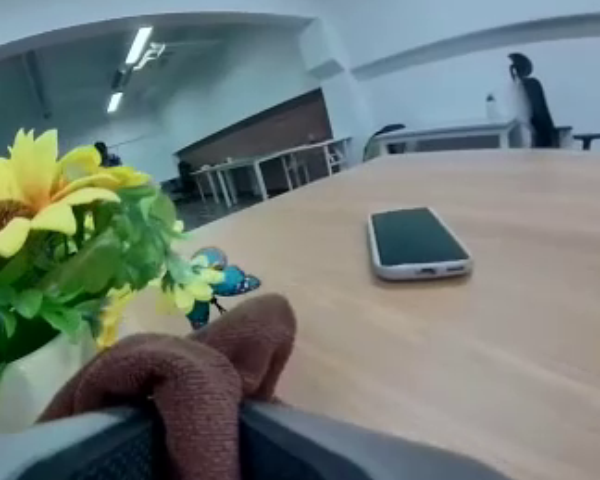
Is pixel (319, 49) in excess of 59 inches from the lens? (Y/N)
Y
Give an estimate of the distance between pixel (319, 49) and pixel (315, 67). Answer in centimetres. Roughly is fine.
21 centimetres
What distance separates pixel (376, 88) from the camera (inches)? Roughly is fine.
119 inches
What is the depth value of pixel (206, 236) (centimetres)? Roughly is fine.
49 centimetres
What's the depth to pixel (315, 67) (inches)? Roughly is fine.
120 inches
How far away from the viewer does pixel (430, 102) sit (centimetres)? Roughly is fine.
274 centimetres
